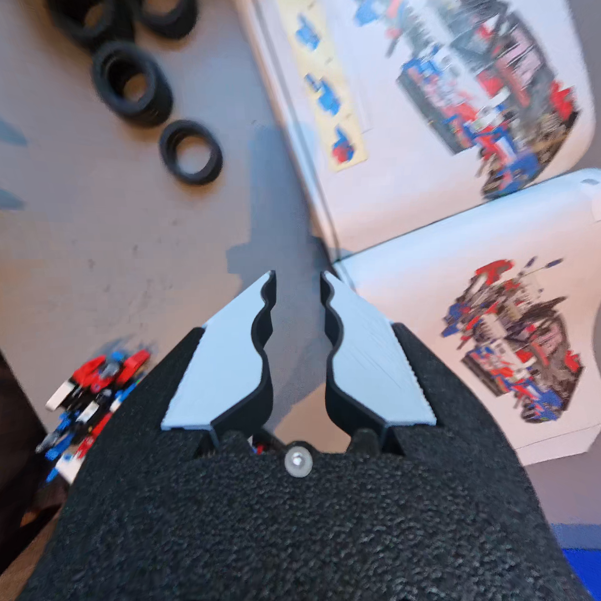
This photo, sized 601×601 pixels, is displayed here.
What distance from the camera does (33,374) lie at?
0.735 ft

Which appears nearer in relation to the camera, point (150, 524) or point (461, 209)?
point (150, 524)

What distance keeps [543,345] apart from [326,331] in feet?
0.774

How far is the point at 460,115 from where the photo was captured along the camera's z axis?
0.165 meters

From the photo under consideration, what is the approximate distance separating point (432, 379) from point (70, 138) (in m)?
0.282

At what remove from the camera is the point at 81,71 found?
182 mm

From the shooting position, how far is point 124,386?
0.221 meters

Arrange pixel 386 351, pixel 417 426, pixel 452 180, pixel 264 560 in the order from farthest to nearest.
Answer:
pixel 452 180, pixel 386 351, pixel 417 426, pixel 264 560

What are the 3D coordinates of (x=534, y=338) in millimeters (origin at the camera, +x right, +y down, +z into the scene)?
(207, 33, 223)

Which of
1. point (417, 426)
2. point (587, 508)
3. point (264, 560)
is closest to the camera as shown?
point (264, 560)

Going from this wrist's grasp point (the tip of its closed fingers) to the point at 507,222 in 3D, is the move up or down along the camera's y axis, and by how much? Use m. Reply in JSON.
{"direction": "up", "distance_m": 0.040}

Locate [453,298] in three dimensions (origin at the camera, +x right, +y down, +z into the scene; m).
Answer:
(0.113, -0.002, 0.187)

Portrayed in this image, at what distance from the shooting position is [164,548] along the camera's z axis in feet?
0.133

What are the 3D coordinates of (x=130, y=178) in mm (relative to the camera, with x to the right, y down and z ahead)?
(-133, -95, 197)

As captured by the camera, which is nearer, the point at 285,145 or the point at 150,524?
the point at 150,524

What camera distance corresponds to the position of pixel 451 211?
18.7 cm

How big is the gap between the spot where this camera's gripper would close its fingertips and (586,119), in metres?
0.215

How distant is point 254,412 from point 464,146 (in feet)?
0.673

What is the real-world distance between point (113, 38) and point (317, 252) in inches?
7.74

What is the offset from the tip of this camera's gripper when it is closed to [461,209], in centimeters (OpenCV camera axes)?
(12.0, -5.4, 3.4)

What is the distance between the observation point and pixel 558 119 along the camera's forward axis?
0.542 feet

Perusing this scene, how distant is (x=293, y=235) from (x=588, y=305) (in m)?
0.254

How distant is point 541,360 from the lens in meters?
0.233

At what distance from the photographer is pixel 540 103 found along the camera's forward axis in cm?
16.4

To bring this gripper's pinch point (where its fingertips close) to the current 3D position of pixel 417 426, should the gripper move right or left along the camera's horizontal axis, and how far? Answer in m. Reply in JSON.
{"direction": "right", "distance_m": 0.029}

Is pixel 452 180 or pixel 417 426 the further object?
pixel 452 180

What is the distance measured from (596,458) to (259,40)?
473 millimetres
